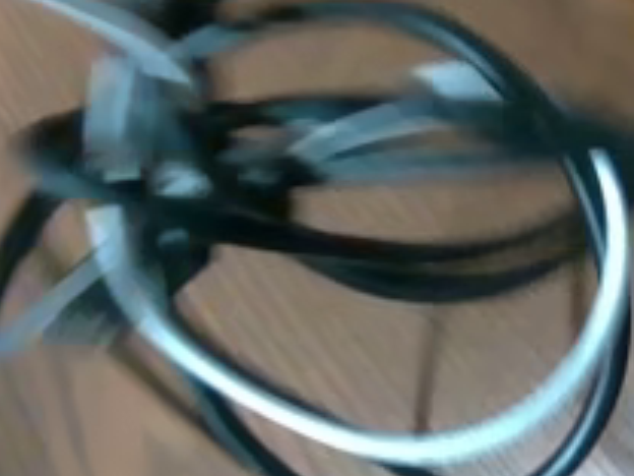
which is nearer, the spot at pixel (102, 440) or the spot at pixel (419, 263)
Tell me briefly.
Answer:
Should be the spot at pixel (419, 263).
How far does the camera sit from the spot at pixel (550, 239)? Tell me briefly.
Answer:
About 29 centimeters.
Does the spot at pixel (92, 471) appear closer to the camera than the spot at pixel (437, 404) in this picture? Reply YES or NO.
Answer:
NO
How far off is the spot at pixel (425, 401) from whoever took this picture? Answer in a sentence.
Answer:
The spot at pixel (425, 401) sits about 31 centimeters away.
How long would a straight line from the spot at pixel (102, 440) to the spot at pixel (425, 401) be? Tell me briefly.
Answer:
About 15 centimeters, straight-line.
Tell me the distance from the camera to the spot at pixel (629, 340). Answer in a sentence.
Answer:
I'd say 27 centimeters.
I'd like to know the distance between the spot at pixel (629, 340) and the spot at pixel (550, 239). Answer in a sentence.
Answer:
They're about 4 centimeters apart.
